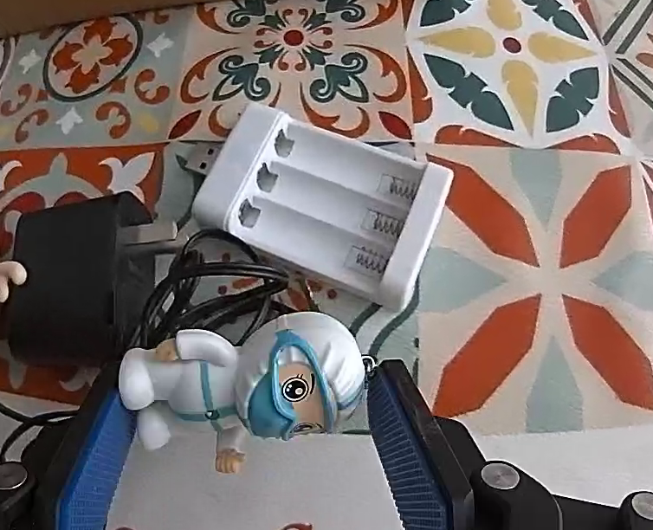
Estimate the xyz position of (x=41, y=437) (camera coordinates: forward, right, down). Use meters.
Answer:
(0.082, -0.050, 0.032)

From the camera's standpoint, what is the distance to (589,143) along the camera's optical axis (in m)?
0.186

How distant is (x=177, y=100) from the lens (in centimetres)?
19.9

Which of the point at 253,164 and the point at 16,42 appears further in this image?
the point at 16,42

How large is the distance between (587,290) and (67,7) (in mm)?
245

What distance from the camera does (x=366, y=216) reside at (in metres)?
0.172

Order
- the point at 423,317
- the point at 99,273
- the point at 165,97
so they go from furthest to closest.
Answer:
1. the point at 165,97
2. the point at 423,317
3. the point at 99,273

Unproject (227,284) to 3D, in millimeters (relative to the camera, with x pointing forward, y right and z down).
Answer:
(175, -33, 7)

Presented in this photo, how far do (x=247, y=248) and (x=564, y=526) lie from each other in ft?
0.407

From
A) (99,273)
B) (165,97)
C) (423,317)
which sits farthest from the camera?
(165,97)

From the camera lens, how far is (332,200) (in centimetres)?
17.5

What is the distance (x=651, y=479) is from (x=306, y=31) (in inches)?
8.52

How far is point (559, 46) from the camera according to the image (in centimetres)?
20.0

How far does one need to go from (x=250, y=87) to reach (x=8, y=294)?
117 millimetres

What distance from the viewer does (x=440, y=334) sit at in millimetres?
167

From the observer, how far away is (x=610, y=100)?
192mm

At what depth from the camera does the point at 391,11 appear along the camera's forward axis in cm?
20.8

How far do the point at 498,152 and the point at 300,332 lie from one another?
0.118m

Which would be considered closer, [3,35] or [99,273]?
[99,273]

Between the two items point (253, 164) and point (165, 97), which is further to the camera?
point (165, 97)

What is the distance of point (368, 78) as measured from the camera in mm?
198

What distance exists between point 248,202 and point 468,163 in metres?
0.079

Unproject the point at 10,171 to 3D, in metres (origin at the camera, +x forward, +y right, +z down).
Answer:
(0.193, -0.131, -0.038)
